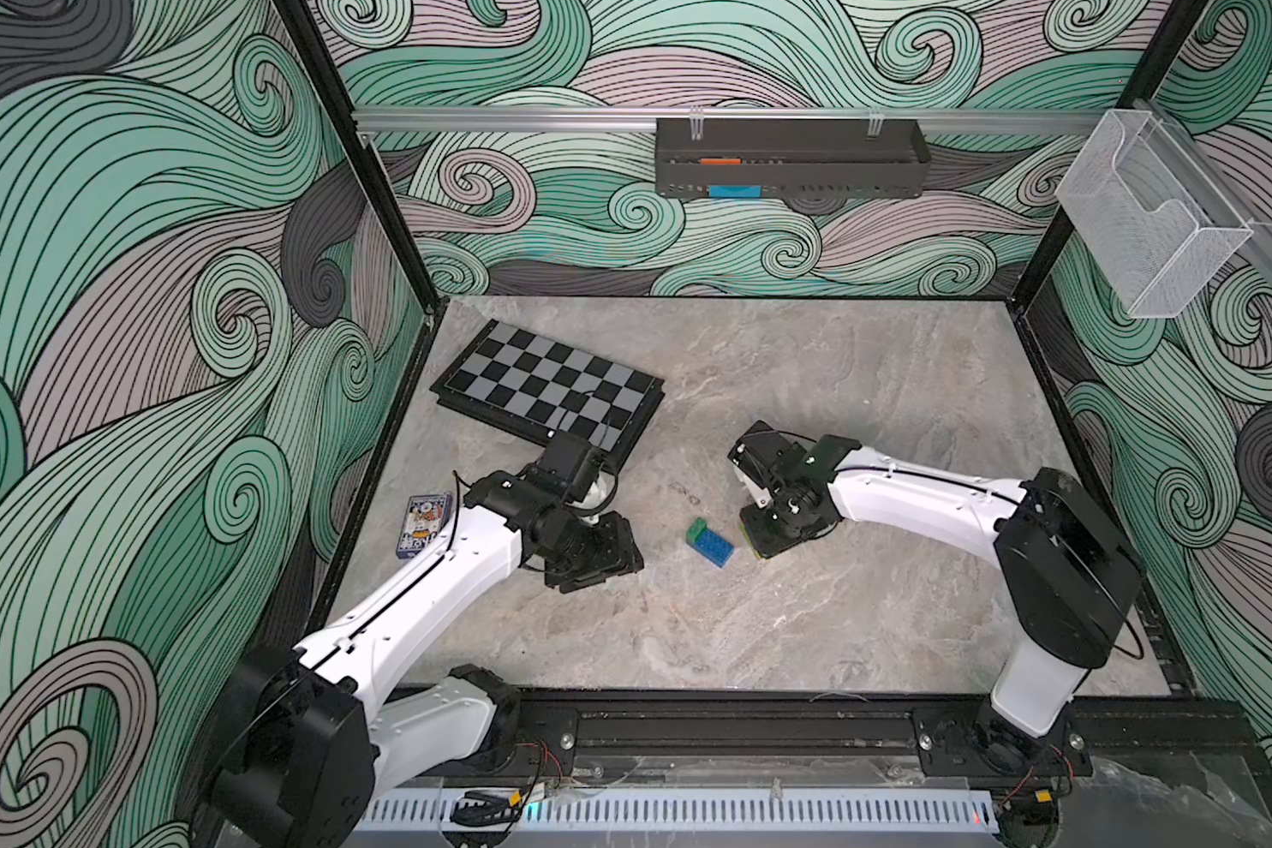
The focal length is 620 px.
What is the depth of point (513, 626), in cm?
84.1
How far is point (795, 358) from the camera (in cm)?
114.4
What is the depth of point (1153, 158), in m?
0.869
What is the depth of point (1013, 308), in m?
1.244
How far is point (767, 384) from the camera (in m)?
1.109
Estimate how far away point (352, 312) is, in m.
1.016
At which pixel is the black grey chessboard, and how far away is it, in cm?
(563, 398), 103.3 cm
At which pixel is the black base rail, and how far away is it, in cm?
(578, 738), 75.2 cm
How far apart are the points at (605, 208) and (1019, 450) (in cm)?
81.6
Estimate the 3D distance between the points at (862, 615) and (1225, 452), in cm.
51.4
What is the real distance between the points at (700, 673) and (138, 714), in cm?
59.4
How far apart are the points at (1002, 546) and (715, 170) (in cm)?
62.6
